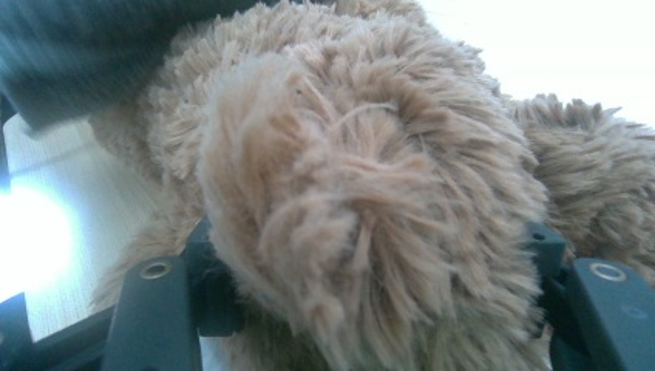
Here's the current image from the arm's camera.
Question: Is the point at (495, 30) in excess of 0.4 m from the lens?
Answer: no

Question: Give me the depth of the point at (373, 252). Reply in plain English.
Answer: Seen from the camera, the point at (373, 252) lies at a depth of 0.068 m.

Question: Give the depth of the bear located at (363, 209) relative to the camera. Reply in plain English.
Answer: The camera sees the bear located at (363, 209) at a depth of 0.070 m.

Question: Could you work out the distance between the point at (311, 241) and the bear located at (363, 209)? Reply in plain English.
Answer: The point at (311, 241) and the bear located at (363, 209) sit about 0.013 m from each other.

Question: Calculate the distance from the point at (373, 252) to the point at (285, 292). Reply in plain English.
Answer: The 3D distance between the point at (373, 252) and the point at (285, 292) comes to 0.020 m.

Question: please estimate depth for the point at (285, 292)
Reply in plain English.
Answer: The point at (285, 292) sits 0.069 m from the camera.

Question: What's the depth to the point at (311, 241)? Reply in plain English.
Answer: Relative to the camera, the point at (311, 241) sits at a depth of 0.067 m.

